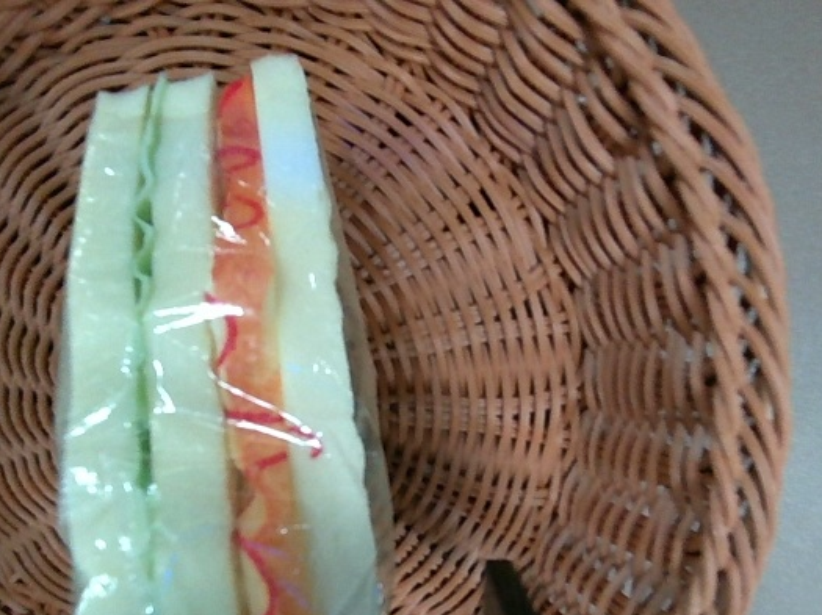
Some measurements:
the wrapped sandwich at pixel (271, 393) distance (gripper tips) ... 80 millimetres
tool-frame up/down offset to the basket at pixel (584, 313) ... up 70 millimetres
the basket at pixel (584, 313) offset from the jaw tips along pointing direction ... 16 millimetres
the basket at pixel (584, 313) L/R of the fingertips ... right
